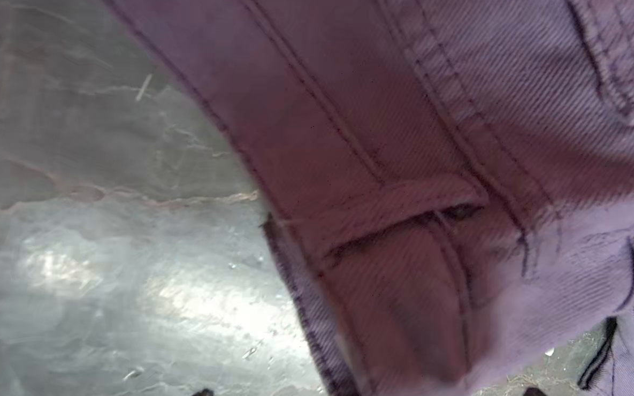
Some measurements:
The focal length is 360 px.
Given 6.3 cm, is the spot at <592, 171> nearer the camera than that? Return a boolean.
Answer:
false
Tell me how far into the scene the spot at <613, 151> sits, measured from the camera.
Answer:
It's 9.1 cm away.
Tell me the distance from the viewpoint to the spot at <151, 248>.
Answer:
Around 14.8 cm.
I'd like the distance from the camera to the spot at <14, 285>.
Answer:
I'd say 14.1 cm.
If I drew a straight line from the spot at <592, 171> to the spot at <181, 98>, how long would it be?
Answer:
My estimate is 13.5 cm.
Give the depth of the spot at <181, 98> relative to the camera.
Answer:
I'd estimate 13.8 cm.
